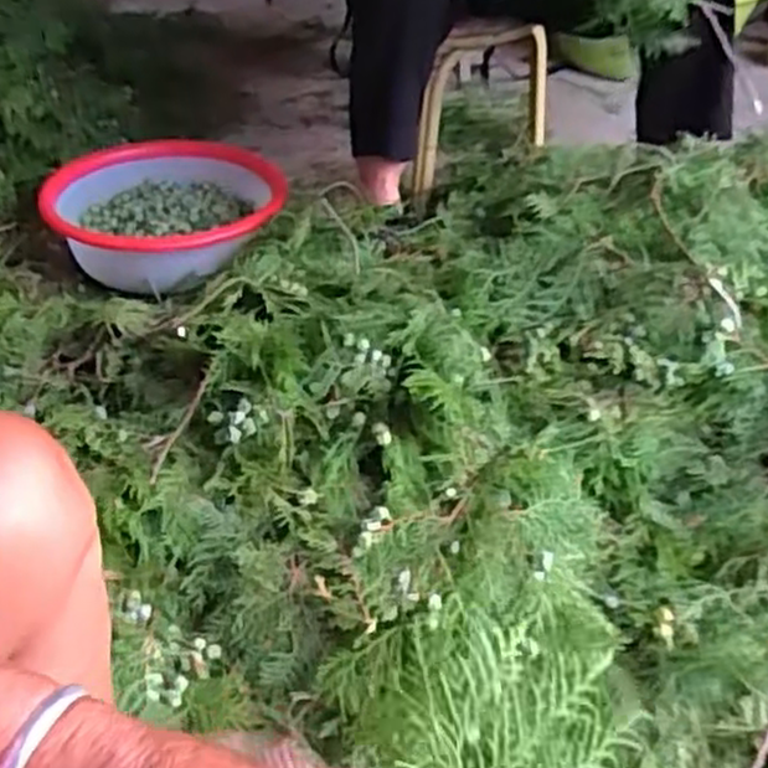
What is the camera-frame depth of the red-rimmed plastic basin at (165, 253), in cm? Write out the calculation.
Edge pixels: (46, 226), (287, 182)
Physical span across the line of sight ≈ 37.6 cm
Span in pixels = √((287 - 46)² + (226 - 182)²) = 245 px
Focal length ≈ 910 px
Distance from the camera = focal length · physical span / span in pixels = 910 · 37.6 / 245 = 139.7 cm
